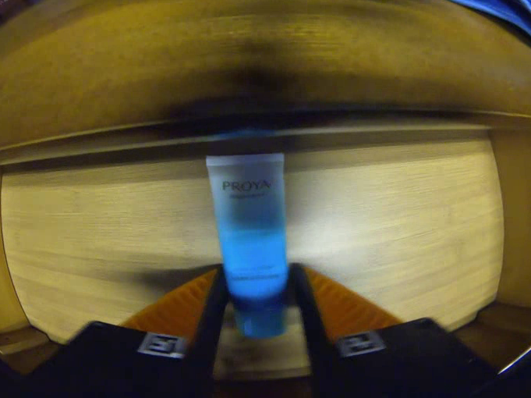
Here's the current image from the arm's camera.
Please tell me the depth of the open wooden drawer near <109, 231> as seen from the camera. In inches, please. Approximately 5.9 inches.
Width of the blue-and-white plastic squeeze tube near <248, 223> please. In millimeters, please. Approximately 33 millimeters.
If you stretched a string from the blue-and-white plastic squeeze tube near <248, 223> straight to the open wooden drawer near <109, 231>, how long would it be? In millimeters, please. Approximately 106 millimeters.
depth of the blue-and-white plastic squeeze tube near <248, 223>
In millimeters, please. Approximately 118 millimeters.
